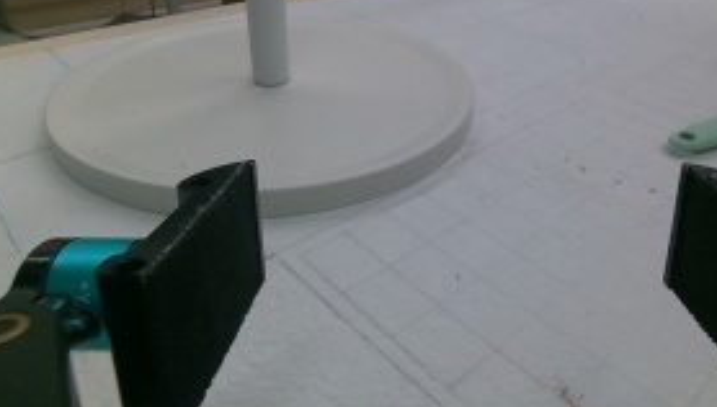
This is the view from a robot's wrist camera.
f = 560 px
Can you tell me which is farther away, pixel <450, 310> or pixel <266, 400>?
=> pixel <450, 310>
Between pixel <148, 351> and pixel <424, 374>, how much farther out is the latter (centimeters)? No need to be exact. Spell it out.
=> nine centimetres
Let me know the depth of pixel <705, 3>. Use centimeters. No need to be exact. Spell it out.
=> forty-seven centimetres
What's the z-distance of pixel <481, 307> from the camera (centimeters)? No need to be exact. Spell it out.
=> eighteen centimetres
